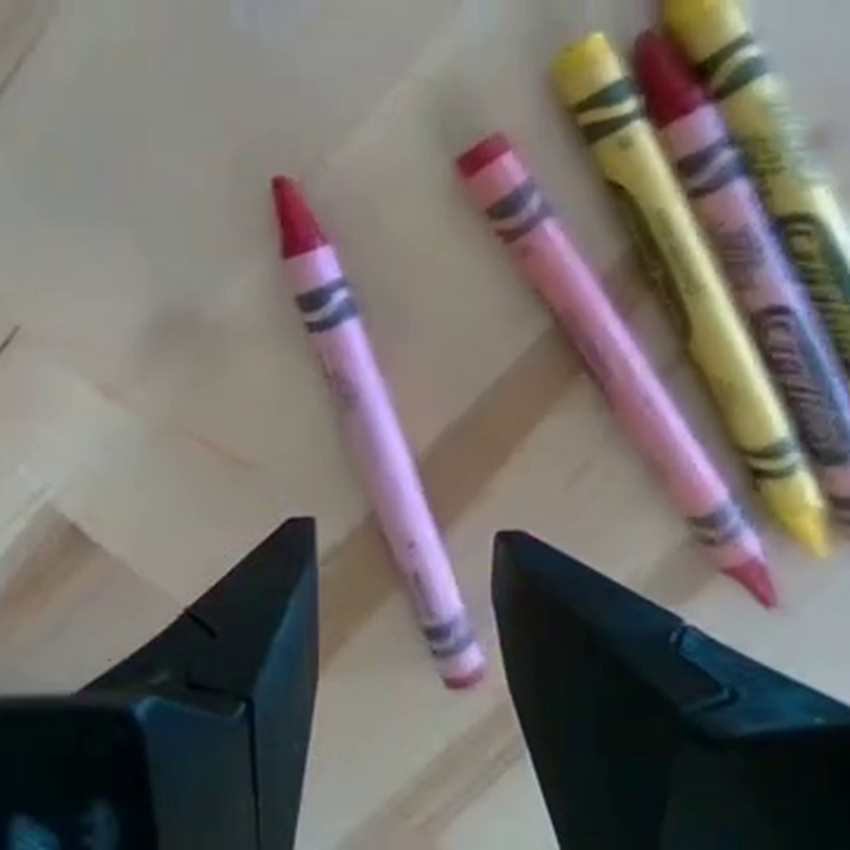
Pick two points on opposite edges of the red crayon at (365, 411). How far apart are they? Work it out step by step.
Real span ≈ 9.5 cm
Opposite edges: (278, 178), (468, 685)
Apparent span = sqrt((468 - 278)^2 + (685 - 178)^2) = 541 px
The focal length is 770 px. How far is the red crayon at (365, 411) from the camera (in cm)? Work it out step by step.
Depth = focal length * real span / apparent span = 770 * 9.5 / 541 = 13.5 cm
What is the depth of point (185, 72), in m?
0.118
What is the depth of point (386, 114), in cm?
11.8
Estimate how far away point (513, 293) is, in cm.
12.4
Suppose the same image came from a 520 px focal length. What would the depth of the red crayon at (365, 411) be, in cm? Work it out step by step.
Depth = focal length * real span / apparent span = 520 * 9.5 / 541 = 9.1 cm
